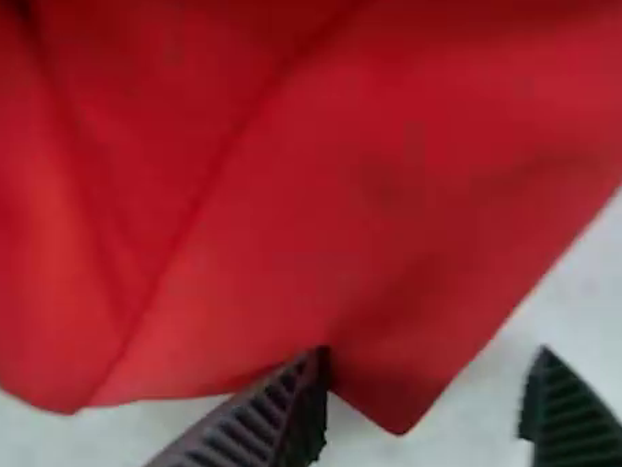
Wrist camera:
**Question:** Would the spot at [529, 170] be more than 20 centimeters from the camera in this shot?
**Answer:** Nope.

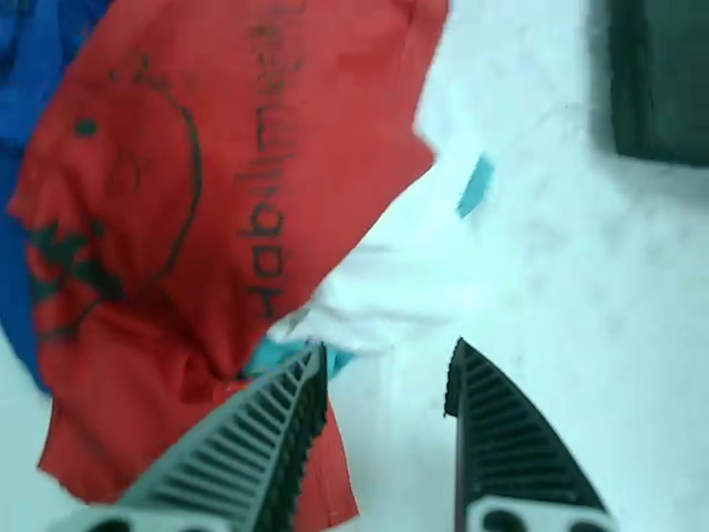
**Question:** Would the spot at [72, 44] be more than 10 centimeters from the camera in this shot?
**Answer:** Yep.

